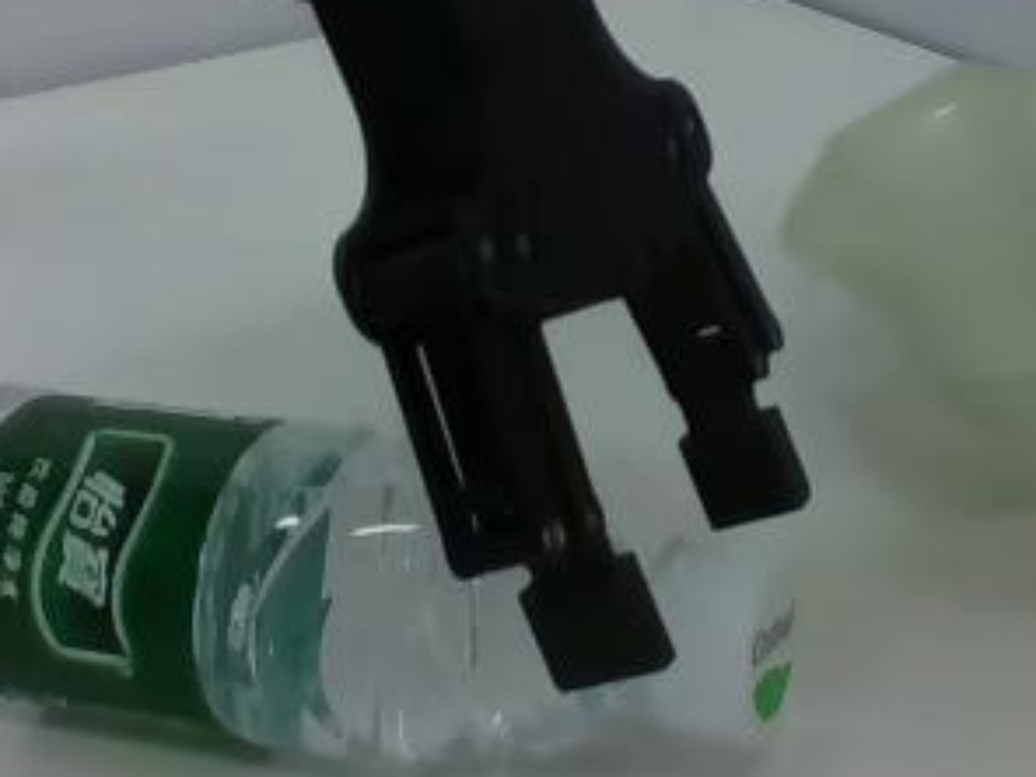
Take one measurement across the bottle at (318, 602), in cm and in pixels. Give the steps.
Real span: about 5.9 cm
Edges: (295, 755), (346, 427)
Apparent span = sqrt((346 - 295)^2 + (755 - 427)^2) = 332 px
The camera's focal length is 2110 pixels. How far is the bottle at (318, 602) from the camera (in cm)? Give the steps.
Distance from the camera = focal length * real span / apparent span = 2110 * 5.9 / 332 = 37.5 cm
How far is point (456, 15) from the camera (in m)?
0.302
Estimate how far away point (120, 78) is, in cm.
84.7
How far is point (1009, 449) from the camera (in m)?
0.461
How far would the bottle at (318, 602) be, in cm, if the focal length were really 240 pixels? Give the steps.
Distance from the camera = focal length * real span / apparent span = 240 * 5.9 / 332 = 4.3 cm
